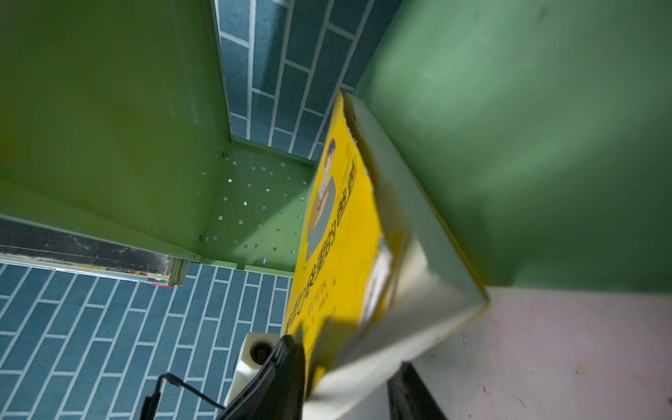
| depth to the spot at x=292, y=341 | 9.8 cm |
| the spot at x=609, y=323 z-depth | 13.4 cm |
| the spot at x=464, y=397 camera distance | 20.7 cm |
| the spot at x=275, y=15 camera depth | 28.8 cm |
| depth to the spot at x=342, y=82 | 35.7 cm |
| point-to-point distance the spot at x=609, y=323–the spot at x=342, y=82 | 36.5 cm |
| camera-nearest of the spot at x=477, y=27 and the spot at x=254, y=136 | The spot at x=477, y=27 |
